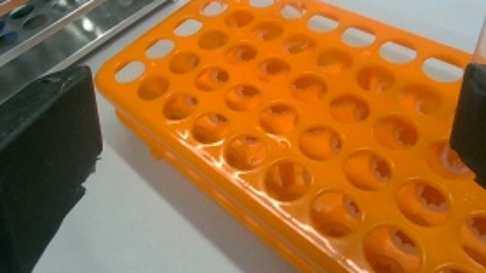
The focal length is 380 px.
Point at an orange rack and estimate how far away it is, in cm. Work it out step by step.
Pixel: (291, 105)
Opposite edges: (292, 261), (460, 53)
Apparent size = sqrt((460 - 292)**2 + (261 - 53)**2) = 267 px
Actual size ~ 12.5 cm
Distance = focal length * actual size / apparent size = 380 * 12.5 / 267 = 17.8 cm
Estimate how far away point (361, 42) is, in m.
0.21
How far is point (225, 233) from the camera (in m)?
0.19
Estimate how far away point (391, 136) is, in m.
0.16
